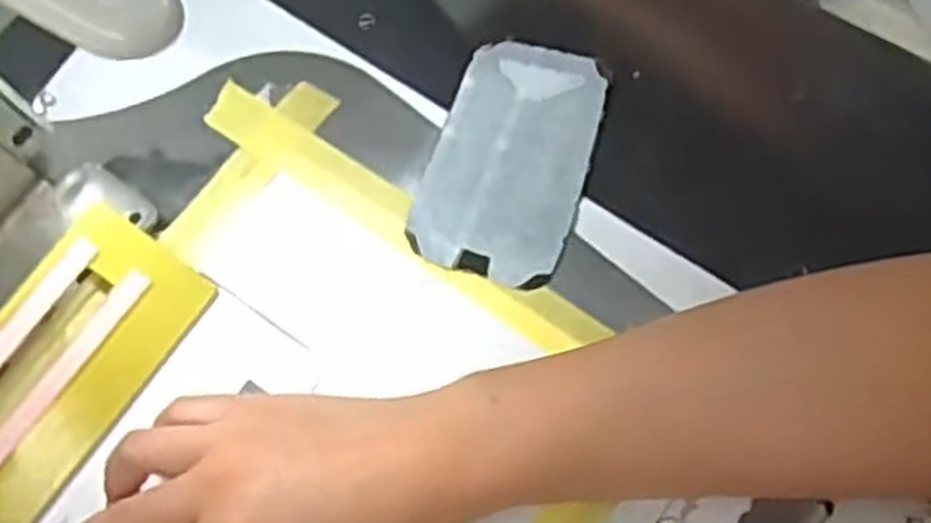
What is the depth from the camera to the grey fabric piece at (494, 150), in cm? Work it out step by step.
Edge pixels: (539, 46), (474, 273)
Real size across the view: about 11.0 cm
Size in pixels = sqrt((539 - 474)^2 + (273 - 46)^2) = 236 px
Focal length: about 960 px
Distance = focal length * real size / size in pixels = 960 * 11.0 / 236 = 44.7 cm
